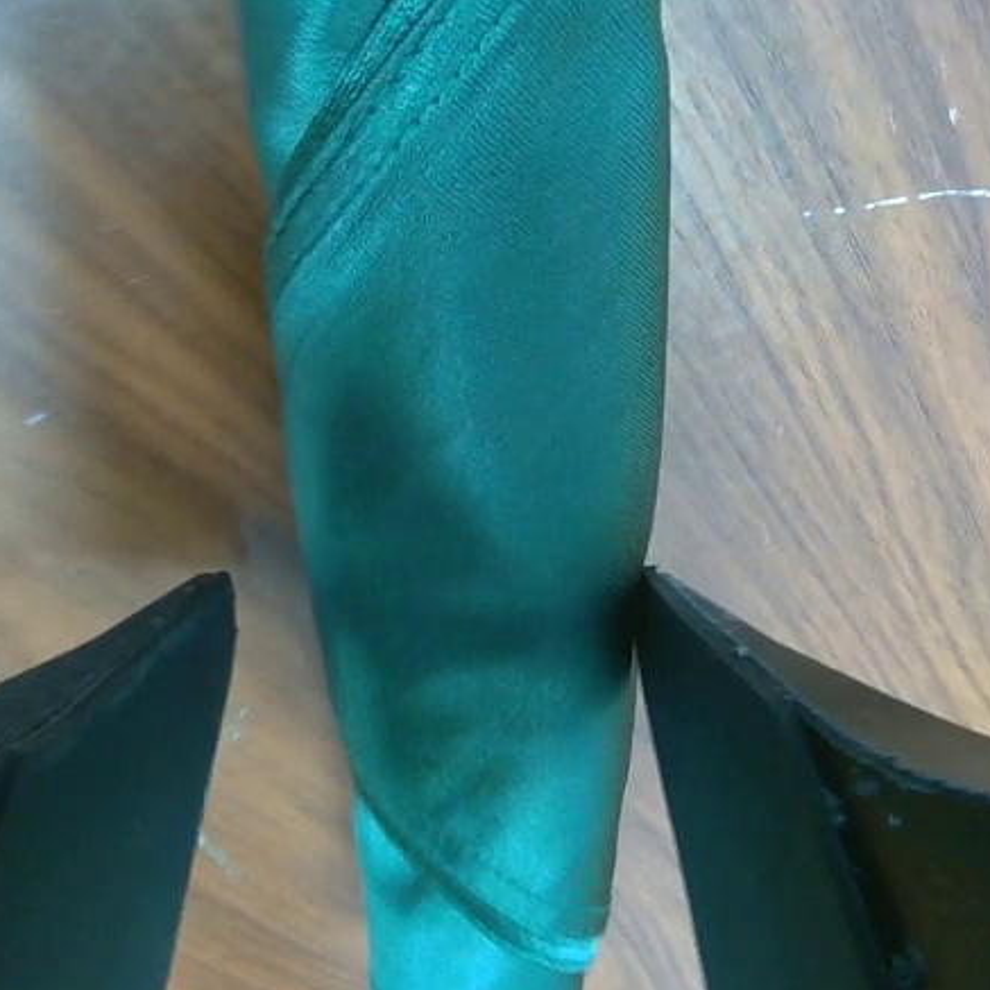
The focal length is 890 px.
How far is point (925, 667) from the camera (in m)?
0.204
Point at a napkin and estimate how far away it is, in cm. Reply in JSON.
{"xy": [467, 379], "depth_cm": 11.3}
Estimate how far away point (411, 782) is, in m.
0.142
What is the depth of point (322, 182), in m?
0.104
